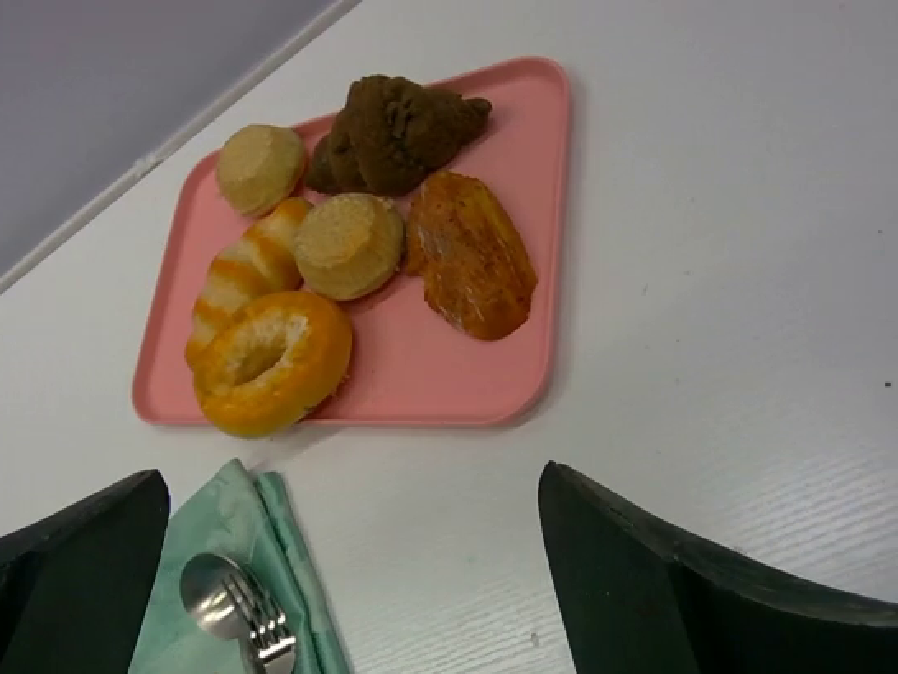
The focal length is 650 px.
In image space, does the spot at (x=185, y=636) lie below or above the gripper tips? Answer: below
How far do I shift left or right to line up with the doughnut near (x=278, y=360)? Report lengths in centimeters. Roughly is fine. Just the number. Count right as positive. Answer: -5
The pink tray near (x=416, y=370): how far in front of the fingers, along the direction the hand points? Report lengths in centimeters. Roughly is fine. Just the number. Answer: 16
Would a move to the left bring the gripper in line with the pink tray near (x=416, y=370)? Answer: no
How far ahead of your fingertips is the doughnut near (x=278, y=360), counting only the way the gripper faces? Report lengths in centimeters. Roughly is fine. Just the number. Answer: 18
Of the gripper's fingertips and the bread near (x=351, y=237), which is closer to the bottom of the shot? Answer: the gripper's fingertips
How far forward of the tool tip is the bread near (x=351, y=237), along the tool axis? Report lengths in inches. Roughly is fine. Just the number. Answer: 9
